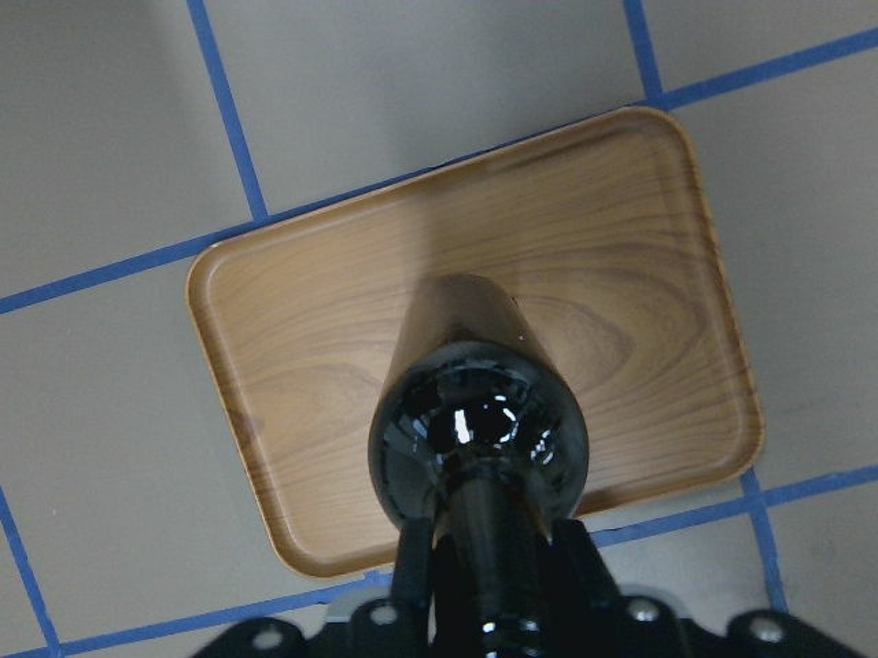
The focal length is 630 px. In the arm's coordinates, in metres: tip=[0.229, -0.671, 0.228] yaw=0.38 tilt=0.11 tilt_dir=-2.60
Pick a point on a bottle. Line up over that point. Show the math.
Bottle: pixel (480, 433)
Where the gripper would land: (503, 378)
Offset right in the image ≈ -0.004 m
Offset up in the image ≈ 0.022 m (measured in the arm's xy plane; from this camera angle, the point appears below the landing spot)
Image right, in the arm's axes = (cos(yaw), sin(yaw)) = (cos(0.38), sin(0.38)) = (0.929, 0.371)
Image up, in the arm's axes = (-sin(yaw), cos(yaw)) = (-0.371, 0.929)
Move = offset right × image right + offset up × image up = -0.004 × (0.929, 0.371) + 0.022 × (-0.371, 0.929) = (-0.012, 0.019) m
New position = tip + move = (0.229, -0.671) + (-0.012, 0.019) = (0.217, -0.652) m
Length of the move = √((-0.012)² + 0.019²) = 0.022 m
Lined up already (within 0.02 m)? 0.022 ≥ 0.02, so no
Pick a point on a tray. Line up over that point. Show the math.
Tray: pixel (602, 274)
Where the gripper would land: (503, 378)
Offset right in the image ≈ 0.058 m
Offset up in the image ≈ 0.063 m
Image right, in the arm's axes = (cos(yaw), sin(yaw)) = (cos(0.38), sin(0.38)) = (0.929, 0.371)
Image up, in the arm's axes = (-sin(yaw), cos(yaw)) = (-0.371, 0.929)
Move = offset right × image right + offset up × image up = 0.058 × (0.929, 0.371) + 0.063 × (-0.371, 0.929) = (0.031, 0.080) m
New position = tip + move = (0.229, -0.671) + (0.031, 0.080) = (0.260, -0.591) m
Length of the move = √(0.031² + 0.080²) = 0.086 m
Lined up already (within 0.02 m)? 0.086 ≥ 0.02, so no
